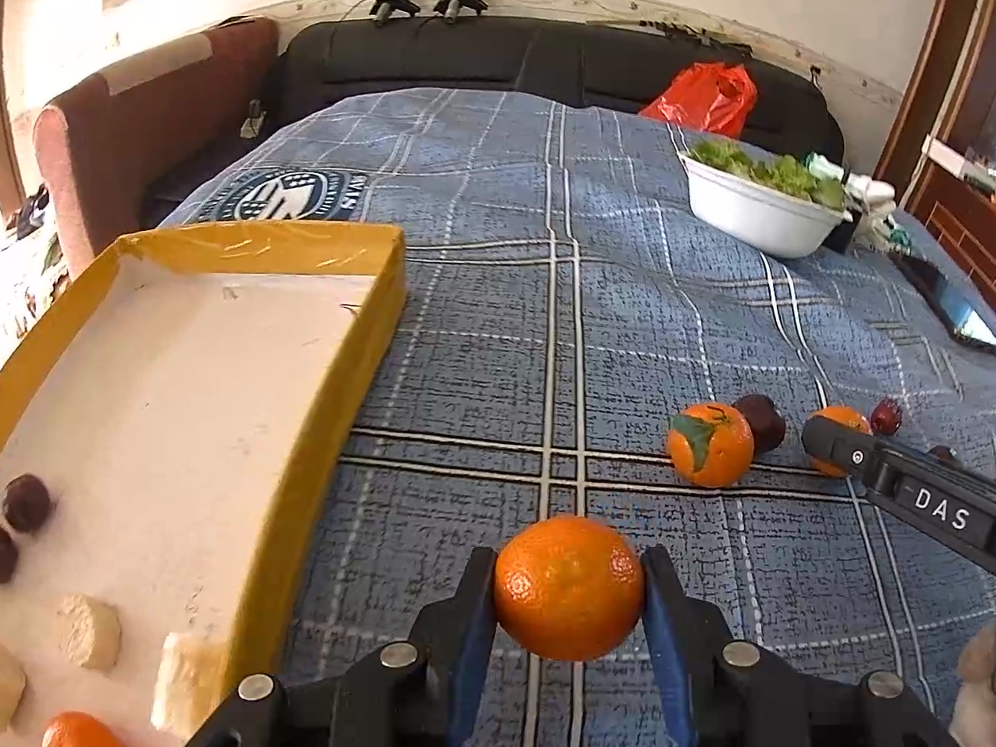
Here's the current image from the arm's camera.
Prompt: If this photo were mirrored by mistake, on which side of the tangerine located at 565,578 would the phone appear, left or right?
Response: Left

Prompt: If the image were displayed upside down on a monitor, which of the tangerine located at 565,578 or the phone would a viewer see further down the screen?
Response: The phone

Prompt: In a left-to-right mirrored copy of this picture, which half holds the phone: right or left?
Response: Left

